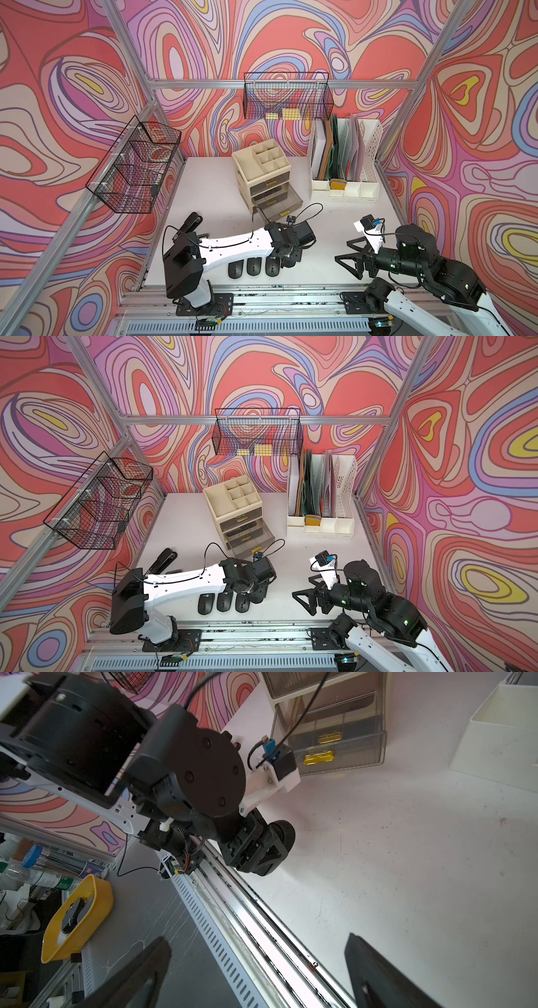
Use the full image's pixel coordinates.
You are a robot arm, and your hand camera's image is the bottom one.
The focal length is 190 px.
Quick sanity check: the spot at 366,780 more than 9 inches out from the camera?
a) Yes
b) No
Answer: a
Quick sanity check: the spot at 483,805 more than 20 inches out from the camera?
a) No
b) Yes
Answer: a
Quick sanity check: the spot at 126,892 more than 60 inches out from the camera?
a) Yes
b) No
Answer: b
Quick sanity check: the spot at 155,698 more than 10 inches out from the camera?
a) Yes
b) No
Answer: a
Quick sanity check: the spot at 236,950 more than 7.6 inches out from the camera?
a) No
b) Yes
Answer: b
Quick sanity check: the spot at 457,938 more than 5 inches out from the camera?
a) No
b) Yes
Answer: b
